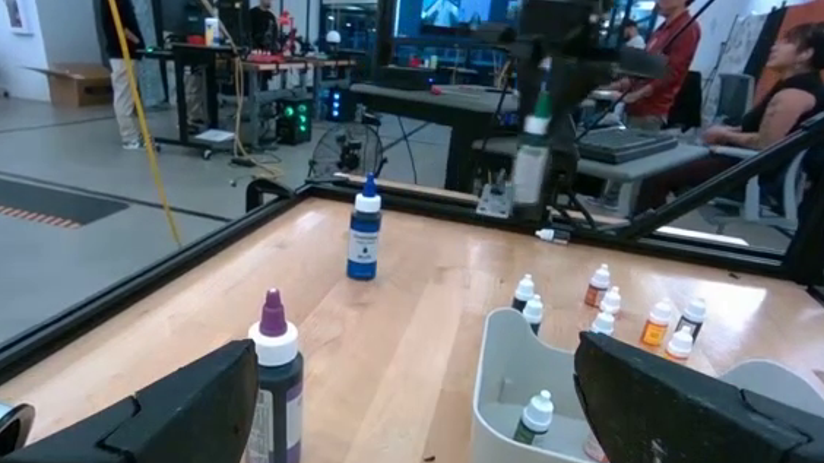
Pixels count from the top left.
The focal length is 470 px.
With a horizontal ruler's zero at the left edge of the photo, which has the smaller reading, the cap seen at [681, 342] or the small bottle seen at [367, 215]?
The small bottle.
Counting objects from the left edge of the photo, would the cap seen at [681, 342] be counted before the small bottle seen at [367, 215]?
No.
